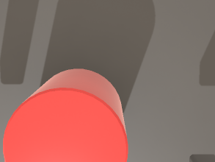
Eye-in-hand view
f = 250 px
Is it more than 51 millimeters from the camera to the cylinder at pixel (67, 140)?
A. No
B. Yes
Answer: B
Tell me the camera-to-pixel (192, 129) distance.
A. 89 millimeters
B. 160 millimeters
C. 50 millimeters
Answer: B
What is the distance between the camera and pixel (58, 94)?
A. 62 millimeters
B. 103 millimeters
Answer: B
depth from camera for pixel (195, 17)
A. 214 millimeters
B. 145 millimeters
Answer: B
